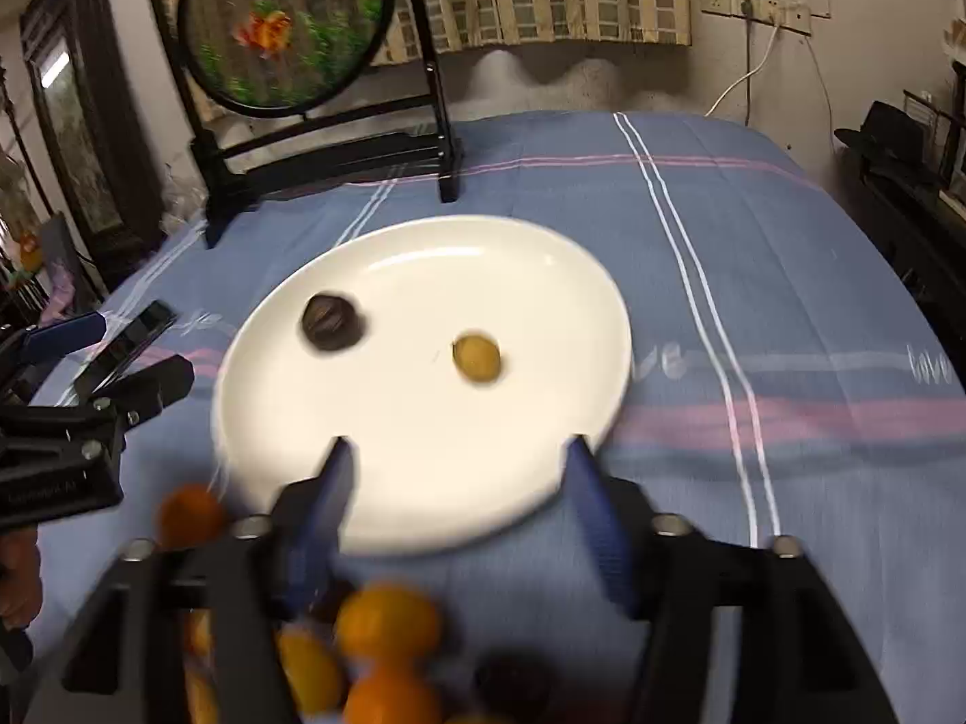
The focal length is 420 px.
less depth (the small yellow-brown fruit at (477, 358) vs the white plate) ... the small yellow-brown fruit
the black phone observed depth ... 346 mm
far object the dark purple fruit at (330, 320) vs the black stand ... the black stand
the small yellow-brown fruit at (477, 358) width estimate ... 27 mm
